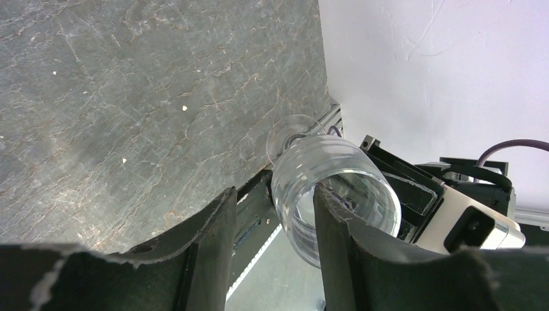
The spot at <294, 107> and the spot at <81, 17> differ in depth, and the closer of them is the spot at <81, 17>.
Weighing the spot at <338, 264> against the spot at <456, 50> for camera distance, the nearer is the spot at <338, 264>.
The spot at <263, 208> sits 0.509 meters from the camera.
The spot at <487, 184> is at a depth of 0.279 meters.
